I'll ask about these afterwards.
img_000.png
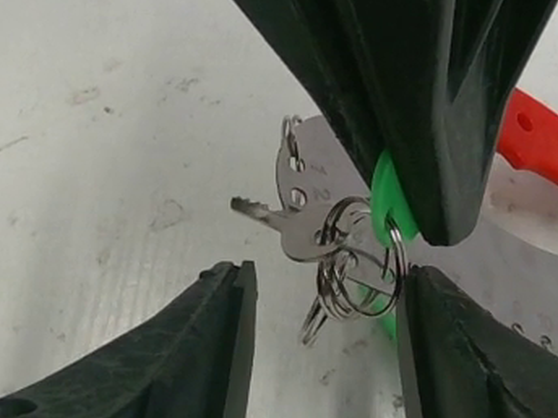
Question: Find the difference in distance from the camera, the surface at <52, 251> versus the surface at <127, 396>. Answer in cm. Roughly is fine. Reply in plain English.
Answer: It's 16 cm deeper.

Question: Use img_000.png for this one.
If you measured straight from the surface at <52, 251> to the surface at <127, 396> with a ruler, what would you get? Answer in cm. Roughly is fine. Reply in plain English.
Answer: Estimated: 16 cm.

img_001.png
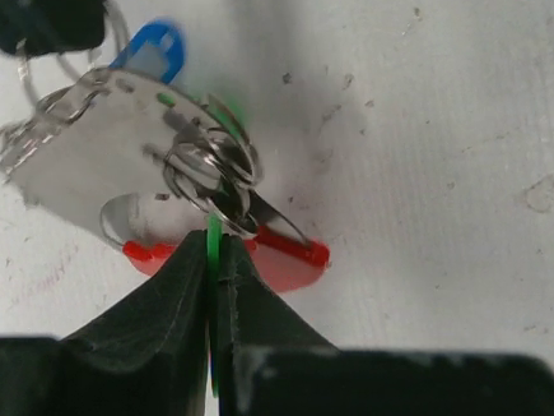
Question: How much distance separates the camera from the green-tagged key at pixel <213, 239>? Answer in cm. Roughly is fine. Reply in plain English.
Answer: Looks like 14 cm.

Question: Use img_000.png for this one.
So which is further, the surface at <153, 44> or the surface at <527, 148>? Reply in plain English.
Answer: The surface at <153, 44> is farther.

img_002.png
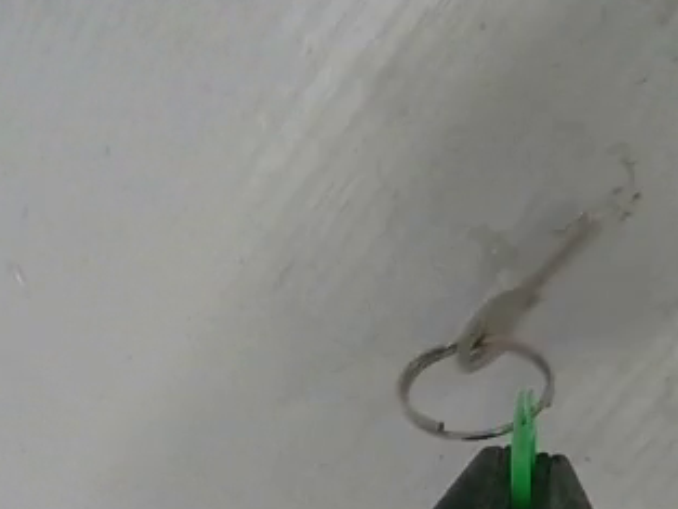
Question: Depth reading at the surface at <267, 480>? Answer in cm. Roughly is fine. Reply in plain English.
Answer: It's 19 cm away.

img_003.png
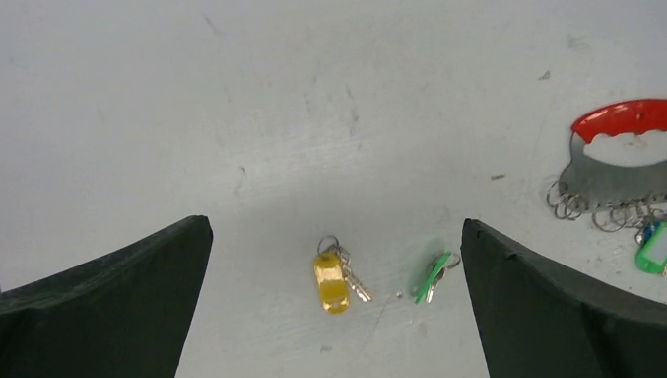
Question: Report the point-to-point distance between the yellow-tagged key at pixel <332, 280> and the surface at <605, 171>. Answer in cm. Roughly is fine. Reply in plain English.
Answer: Roughly 24 cm.

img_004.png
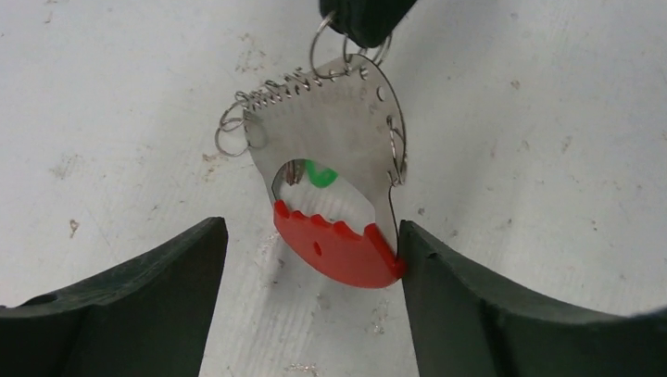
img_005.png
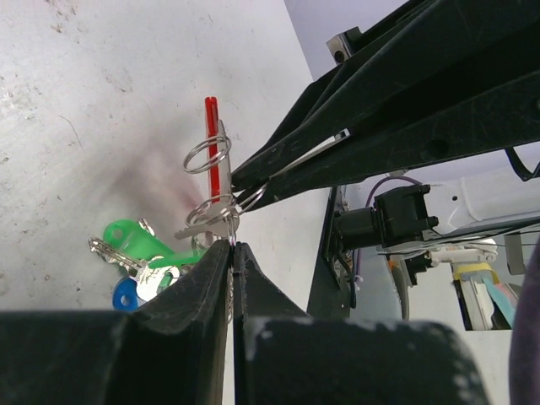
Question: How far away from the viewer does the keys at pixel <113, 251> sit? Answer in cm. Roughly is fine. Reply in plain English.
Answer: 19 cm or so.

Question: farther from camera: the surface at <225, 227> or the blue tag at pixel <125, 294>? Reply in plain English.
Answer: The blue tag at pixel <125, 294>, I'd say.

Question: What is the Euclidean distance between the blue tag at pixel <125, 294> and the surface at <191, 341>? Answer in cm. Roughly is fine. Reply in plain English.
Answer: They're about 15 cm apart.

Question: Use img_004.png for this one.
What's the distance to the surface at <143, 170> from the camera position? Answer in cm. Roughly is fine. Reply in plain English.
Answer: Around 24 cm.

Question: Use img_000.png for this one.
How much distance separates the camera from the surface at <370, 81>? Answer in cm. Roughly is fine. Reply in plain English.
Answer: Roughly 10 cm from the viewpoint.

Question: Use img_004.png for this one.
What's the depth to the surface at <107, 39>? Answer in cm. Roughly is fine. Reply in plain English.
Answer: About 25 cm.

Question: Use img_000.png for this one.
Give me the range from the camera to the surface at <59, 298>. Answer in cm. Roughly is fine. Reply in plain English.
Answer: The surface at <59, 298> sits about 23 cm away.

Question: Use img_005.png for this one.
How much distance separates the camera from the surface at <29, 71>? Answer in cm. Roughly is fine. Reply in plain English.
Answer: Maybe 17 cm.

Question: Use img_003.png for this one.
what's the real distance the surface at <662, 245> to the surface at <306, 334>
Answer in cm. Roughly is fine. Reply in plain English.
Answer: About 30 cm apart.

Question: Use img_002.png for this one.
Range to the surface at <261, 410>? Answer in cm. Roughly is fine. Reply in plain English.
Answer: Approximately 19 cm.

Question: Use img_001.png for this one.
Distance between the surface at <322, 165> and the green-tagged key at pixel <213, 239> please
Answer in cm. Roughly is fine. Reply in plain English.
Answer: 8 cm or so.

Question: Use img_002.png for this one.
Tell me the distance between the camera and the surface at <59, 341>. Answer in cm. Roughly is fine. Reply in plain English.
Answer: The depth is 19 cm.

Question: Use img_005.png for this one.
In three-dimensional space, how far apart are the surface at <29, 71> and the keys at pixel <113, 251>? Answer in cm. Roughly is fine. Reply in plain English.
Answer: roughly 10 cm

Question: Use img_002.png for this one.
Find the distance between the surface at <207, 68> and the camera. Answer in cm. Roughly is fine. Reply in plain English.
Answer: 17 cm, roughly.

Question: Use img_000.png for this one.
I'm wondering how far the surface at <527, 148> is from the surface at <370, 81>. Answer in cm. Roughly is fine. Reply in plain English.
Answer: 15 cm or so.

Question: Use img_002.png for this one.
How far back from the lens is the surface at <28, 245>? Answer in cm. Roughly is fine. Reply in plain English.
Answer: That's 19 cm.

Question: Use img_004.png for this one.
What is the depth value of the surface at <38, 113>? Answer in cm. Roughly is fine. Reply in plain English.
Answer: Its depth is about 25 cm.

